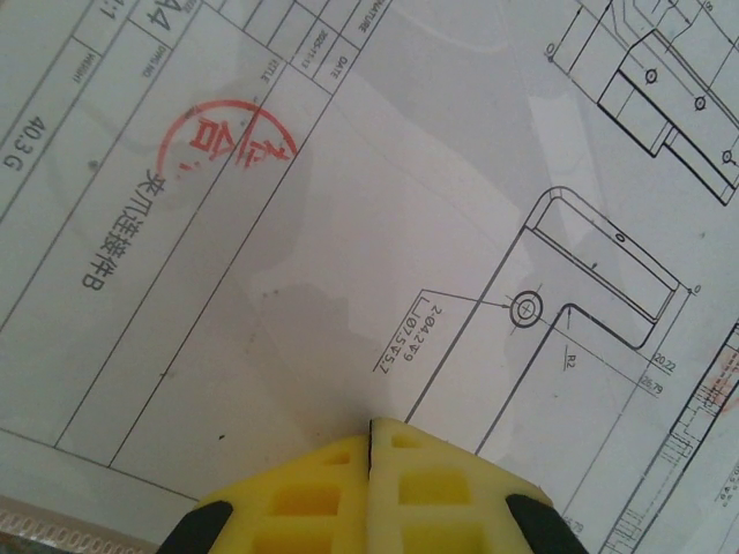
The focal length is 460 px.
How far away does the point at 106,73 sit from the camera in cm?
7.8

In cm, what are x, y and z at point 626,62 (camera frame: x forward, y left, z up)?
(10.4, -6.1, 5.0)

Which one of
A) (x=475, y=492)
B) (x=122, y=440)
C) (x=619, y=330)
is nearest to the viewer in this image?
(x=475, y=492)

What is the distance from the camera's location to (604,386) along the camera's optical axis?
0.388 ft

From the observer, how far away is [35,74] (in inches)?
2.95

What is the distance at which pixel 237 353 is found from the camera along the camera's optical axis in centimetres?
9.1

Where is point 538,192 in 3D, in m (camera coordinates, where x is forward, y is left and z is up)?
(0.104, -0.040, 0.020)

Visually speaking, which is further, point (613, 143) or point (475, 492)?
point (613, 143)

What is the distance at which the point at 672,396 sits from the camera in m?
0.12

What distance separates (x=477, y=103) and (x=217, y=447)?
0.09 m

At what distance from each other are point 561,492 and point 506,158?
8.7 centimetres

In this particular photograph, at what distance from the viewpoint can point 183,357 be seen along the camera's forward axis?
0.289ft

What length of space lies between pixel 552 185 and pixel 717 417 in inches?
3.46

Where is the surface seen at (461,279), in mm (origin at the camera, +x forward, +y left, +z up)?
(102, -22, 0)

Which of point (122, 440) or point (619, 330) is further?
point (619, 330)

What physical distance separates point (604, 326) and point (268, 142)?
0.09 metres

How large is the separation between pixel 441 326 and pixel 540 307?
0.03 m

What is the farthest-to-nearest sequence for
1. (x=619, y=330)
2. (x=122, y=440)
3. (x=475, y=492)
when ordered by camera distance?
(x=619, y=330) > (x=122, y=440) > (x=475, y=492)

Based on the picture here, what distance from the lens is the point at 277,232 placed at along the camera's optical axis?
0.09 meters

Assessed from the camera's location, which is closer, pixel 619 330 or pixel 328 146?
pixel 328 146

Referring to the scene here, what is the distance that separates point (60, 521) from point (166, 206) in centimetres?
6.3

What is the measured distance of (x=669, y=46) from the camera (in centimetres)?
10.5

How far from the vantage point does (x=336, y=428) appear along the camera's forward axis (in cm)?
9.8
